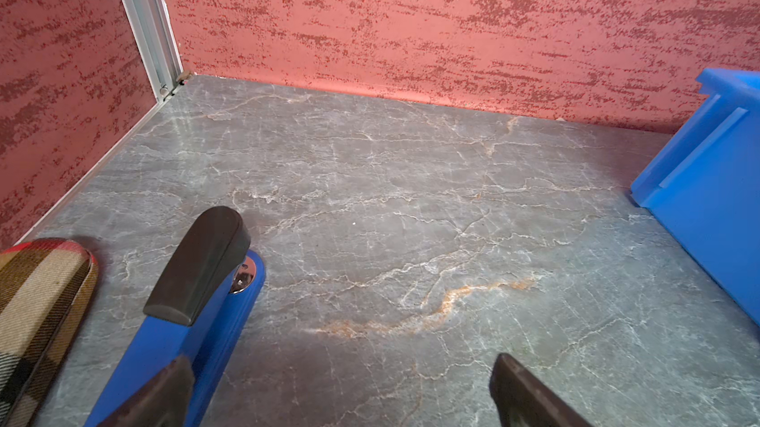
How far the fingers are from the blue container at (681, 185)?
About 33.6 cm from the blue container at (681, 185).

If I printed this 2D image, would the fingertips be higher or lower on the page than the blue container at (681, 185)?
The fingertips are lower in the 2D image.

